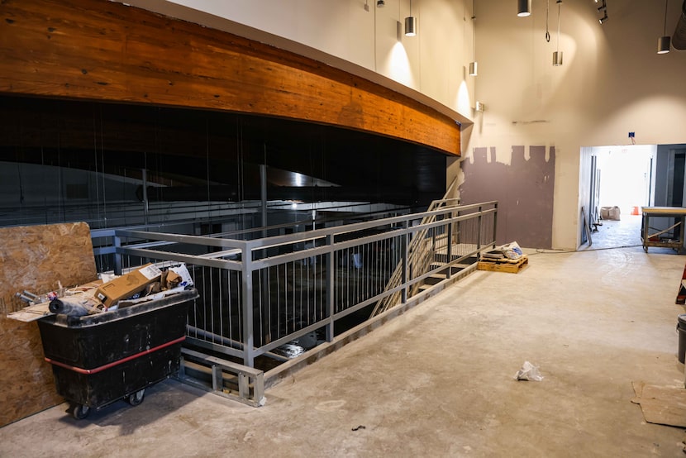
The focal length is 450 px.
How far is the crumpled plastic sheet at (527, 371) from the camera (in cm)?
347.5
